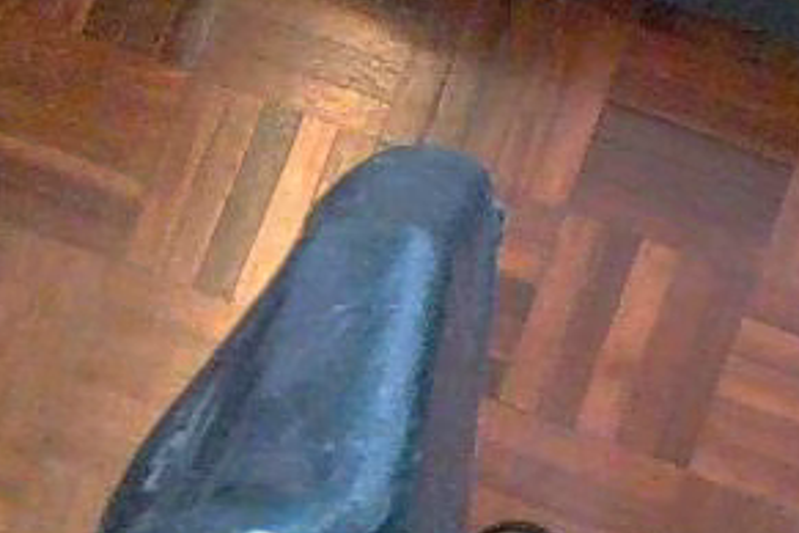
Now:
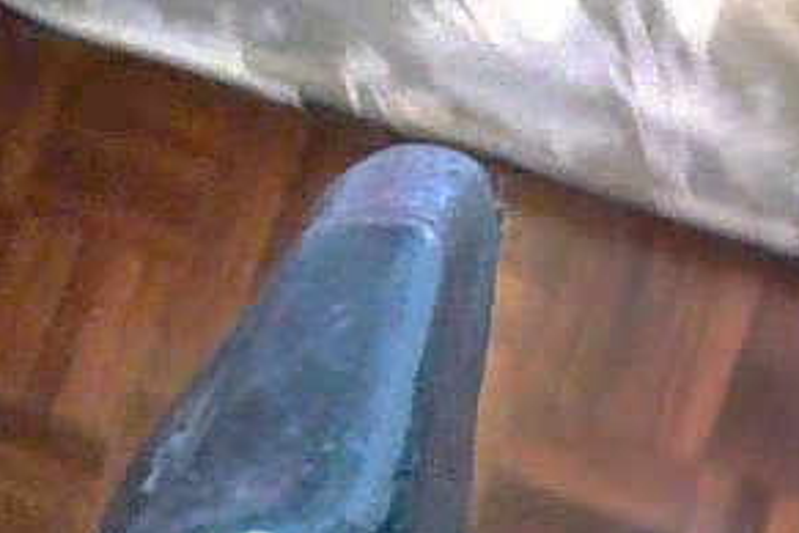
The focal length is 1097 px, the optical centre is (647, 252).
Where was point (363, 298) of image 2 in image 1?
on the gripper
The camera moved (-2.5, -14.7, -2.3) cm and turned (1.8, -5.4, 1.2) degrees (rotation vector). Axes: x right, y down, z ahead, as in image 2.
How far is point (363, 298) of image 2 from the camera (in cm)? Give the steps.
In image 1: it moves with the camera, so can't triangulate
Estimated depth ≈ 6.8 cm
